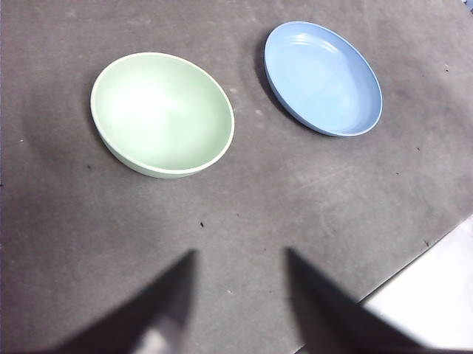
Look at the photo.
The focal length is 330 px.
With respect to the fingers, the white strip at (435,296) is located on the right.
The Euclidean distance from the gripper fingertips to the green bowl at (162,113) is 285 mm.
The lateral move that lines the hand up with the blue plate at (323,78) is 123 mm to the right.
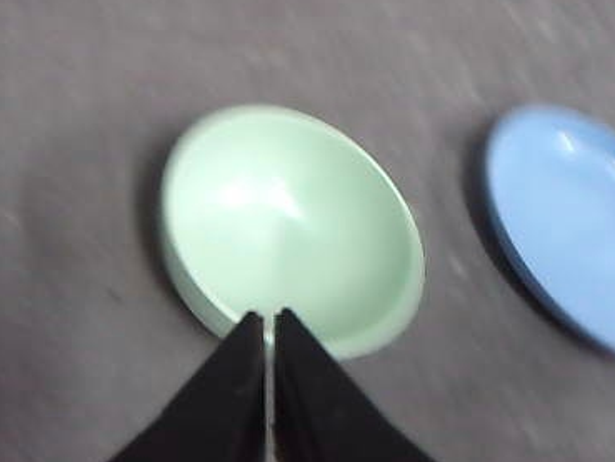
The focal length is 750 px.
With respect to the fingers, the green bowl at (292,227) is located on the right.
